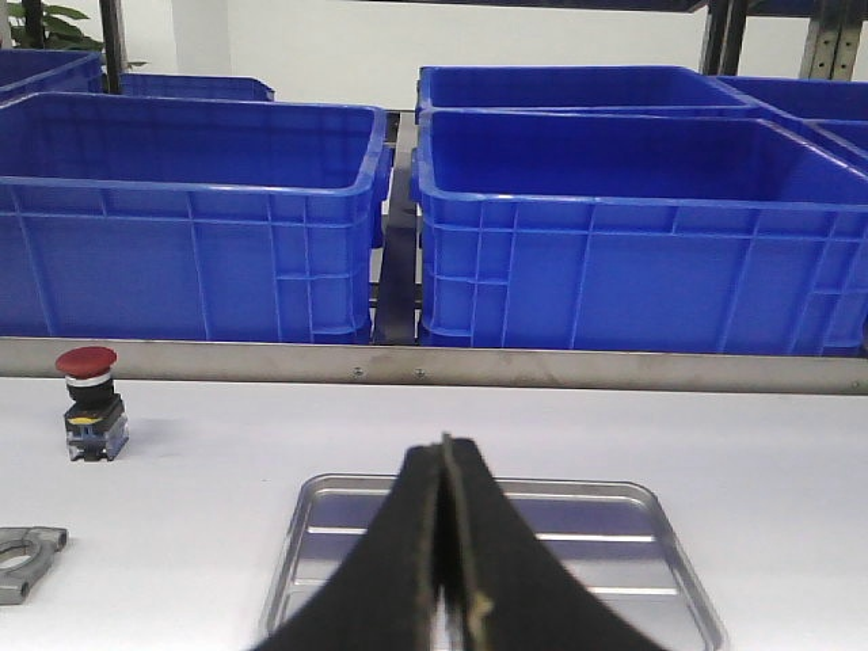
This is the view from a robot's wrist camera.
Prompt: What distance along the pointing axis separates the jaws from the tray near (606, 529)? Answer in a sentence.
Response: In the gripper's forward direction, the gap from the tips to the tray near (606, 529) measures 25.3 cm.

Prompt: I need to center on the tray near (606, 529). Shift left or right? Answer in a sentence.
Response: With respect to the fingers, the tray near (606, 529) is located on the right.

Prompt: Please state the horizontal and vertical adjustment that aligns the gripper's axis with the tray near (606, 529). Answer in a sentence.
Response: It's 10.7 cm right and 20.9 cm down in the gripper's frame.

